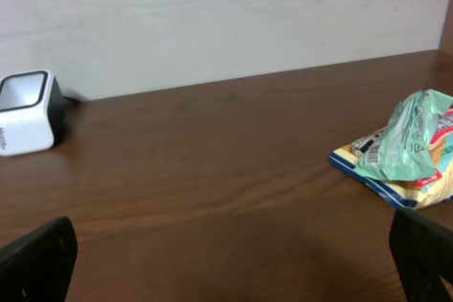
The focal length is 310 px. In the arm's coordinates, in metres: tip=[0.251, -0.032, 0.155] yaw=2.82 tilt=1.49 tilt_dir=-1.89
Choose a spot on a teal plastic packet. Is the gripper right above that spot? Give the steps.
Teal plastic packet: at (396, 159)
Going straight down, the gripper lands: below the picture
Offset right in the picture ≈ 0.149 m
Offset up in the picture ≈ 0.176 m
Picture right, in the arm's axes = (cos(yaw), sin(yaw)) = (cos(2.82), sin(2.82)) = (-0.949, 0.316)
Picture up, in the arm's axes = (-sin(yaw), cos(yaw)) = (-0.316, -0.949)
Move = offset right * picture right + offset up * picture up = 0.149 * (-0.949, 0.316) + 0.176 * (-0.316, -0.949) = (-0.197, -0.120) m
Goal = tip + move = (0.251, -0.032) + (-0.197, -0.120) = (0.054, -0.152) m
Distance to move = sqrt((-0.197)^2 + (-0.120)^2) = 0.231 m
Lined up (within 0.02 m)? 0.231 >= 0.02, so no
